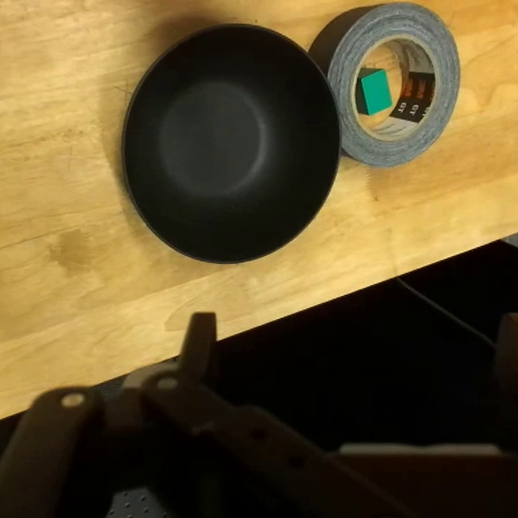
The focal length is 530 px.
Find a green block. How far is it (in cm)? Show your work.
Pixel: (375, 92)
Edge pixels: (374, 70), (374, 115)
Span in pixels = 115 - 70 = 45 px
Actual span ≈ 3.6 cm
Depth = focal length * actual span / span in pixels = 530 * 3.6 / 45 = 42.4 cm
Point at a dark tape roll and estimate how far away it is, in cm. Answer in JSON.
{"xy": [441, 80], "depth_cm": 44.2}
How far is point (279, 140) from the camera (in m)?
0.45
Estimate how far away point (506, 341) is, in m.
0.16
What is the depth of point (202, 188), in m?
0.45
